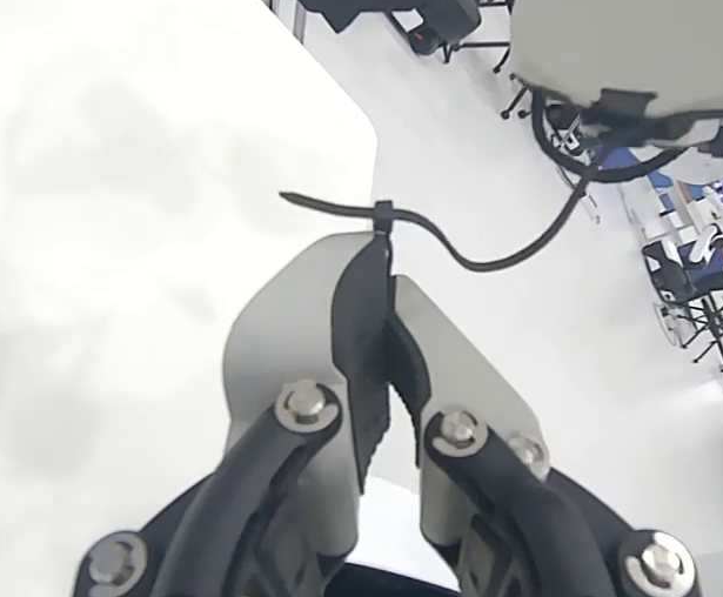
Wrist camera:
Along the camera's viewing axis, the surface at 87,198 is 12.9 in out.
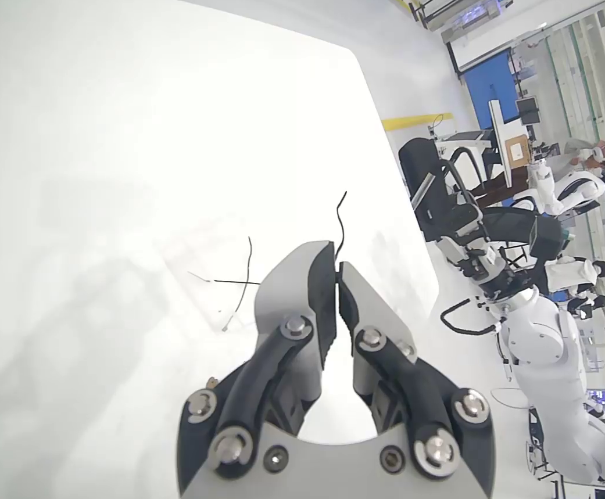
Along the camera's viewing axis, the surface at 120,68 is 9.5 in out.
